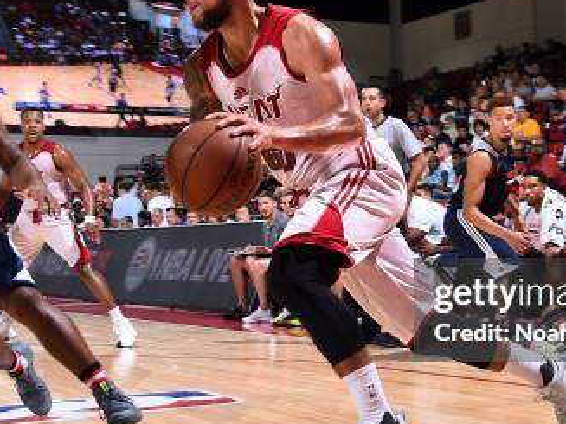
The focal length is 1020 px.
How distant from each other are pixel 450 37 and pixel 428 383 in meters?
18.5

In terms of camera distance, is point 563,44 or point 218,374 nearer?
point 218,374

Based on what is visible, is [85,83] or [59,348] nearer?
[59,348]

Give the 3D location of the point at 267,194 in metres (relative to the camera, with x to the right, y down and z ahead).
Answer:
(-0.18, -0.20, 11.63)

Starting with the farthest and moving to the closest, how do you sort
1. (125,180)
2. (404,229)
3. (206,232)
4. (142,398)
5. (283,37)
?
(125,180) → (206,232) → (404,229) → (142,398) → (283,37)

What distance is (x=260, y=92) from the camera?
329cm

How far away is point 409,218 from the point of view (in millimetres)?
8674

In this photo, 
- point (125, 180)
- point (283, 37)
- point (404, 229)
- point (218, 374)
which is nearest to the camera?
point (283, 37)

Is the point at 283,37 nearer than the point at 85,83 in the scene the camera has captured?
Yes

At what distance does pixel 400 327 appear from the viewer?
11.1ft

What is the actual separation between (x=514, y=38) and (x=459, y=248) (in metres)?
16.5

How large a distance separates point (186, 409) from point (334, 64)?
2.31 metres

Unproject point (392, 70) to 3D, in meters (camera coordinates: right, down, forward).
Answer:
(2.69, -3.50, 25.00)

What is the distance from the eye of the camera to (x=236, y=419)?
458 centimetres

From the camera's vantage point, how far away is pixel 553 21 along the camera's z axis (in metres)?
20.5

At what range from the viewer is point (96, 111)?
843 inches

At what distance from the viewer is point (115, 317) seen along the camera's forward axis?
7.92 m

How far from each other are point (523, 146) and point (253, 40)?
1080 cm

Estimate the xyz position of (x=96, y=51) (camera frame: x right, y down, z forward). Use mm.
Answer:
(-3918, -3379, 21478)

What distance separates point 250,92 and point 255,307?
745cm

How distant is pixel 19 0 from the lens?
2137 centimetres

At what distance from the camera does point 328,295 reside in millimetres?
3005

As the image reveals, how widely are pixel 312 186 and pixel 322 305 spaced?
0.51 m
